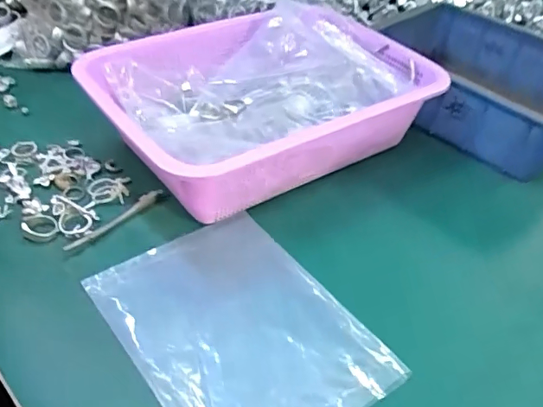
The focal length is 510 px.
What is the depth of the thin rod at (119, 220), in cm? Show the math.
Opposite edges: (65, 251), (162, 191)
True size: about 9.7 cm
Size in pixels = sqrt((162 - 65)^2 + (251 - 191)^2) = 114 px
Distance = focal length * true size / size in pixels = 510 * 9.7 / 114 = 43.4 cm
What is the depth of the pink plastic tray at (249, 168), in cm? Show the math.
Opposite edges: (72, 69), (449, 85)
True size: about 36.4 cm
Size in pixels = sqrt((449 - 72)^2 + (85 - 69)^2) = 377 px
Distance = focal length * true size / size in pixels = 510 * 36.4 / 377 = 49.2 cm
